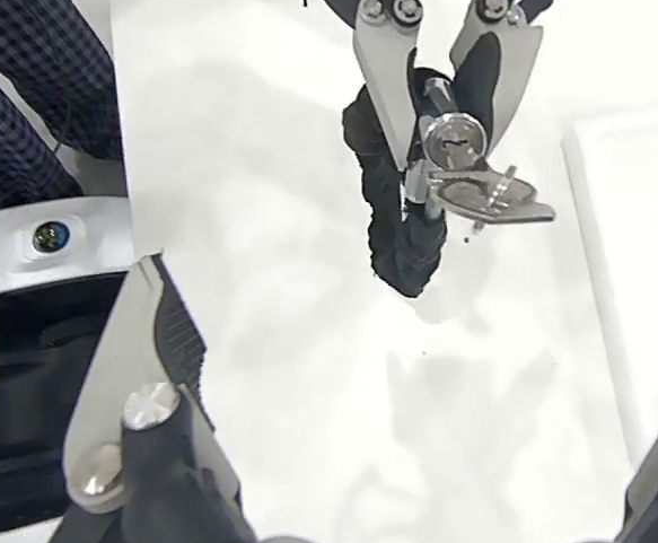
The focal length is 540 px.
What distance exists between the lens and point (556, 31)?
1.649 feet

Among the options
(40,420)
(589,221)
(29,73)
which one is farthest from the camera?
(29,73)

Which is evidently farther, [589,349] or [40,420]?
[40,420]

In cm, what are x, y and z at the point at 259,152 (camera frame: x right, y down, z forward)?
(-6.9, -11.3, 53.6)

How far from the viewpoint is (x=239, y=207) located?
1.737ft

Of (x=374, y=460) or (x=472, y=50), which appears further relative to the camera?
(x=374, y=460)

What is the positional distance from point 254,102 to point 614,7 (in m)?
0.387

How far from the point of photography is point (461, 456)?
452 mm

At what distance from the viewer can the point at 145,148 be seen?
55.8 cm

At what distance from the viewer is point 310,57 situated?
546mm

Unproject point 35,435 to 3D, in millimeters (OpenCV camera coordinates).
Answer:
(-396, 222, 848)

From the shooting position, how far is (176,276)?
0.528 m

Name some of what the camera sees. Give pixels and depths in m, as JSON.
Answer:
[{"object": "key", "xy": [498, 200], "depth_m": 0.154}]

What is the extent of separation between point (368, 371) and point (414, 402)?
4.8 cm

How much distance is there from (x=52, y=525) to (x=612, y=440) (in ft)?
2.272

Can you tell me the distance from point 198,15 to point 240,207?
0.715 feet

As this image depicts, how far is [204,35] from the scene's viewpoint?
0.571 meters

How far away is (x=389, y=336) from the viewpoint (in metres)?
0.482
